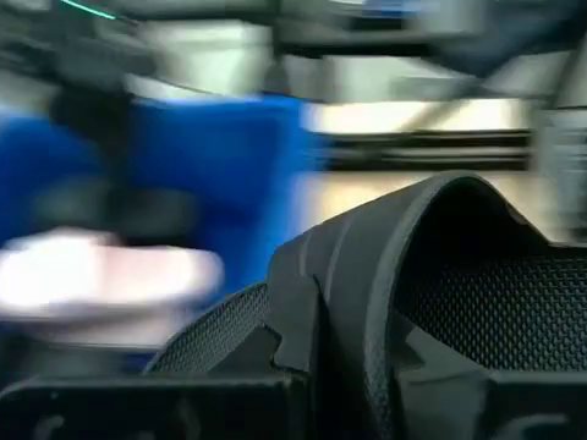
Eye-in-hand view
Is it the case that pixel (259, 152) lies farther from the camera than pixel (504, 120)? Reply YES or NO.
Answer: NO
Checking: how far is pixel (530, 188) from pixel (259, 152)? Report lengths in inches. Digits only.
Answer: 15.6
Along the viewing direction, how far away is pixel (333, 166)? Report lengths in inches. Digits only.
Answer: 25.1
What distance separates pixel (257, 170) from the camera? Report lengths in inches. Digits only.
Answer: 19.2
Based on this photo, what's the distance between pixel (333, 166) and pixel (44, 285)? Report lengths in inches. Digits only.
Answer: 16.8
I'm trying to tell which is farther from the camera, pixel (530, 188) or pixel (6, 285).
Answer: pixel (530, 188)
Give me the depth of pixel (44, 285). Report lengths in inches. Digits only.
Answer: 15.7
